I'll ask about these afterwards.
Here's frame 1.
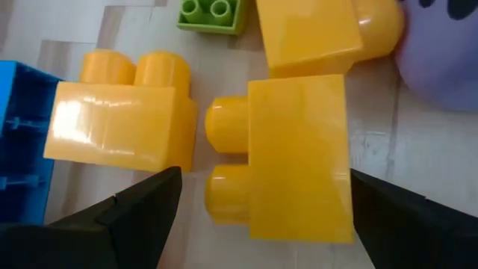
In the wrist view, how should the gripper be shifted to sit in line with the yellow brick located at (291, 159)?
Right 8 mm; up 16 mm
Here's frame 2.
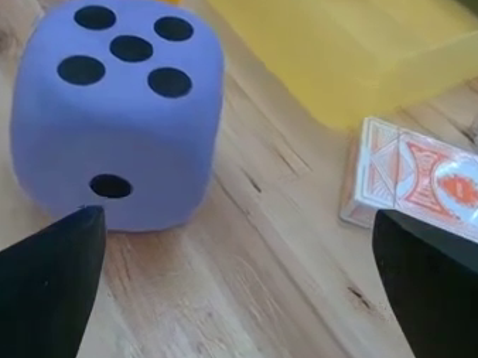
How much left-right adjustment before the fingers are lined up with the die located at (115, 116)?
Left 40 mm
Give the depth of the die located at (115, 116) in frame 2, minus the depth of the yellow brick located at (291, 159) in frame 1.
72 mm
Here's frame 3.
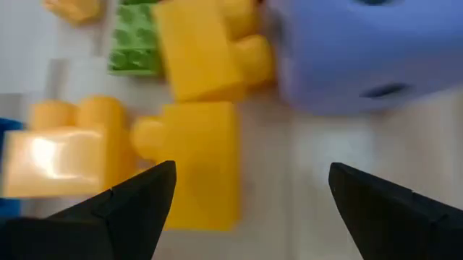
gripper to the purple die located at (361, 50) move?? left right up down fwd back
Right 30 mm; up 54 mm; back 19 mm
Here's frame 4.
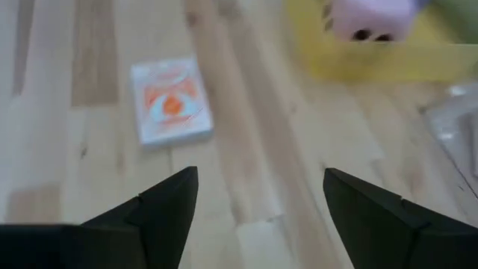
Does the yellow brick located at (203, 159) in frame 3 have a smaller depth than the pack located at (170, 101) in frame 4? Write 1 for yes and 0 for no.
1
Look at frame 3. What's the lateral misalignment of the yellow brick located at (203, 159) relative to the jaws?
Left 24 mm
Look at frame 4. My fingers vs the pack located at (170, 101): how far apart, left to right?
Left 82 mm
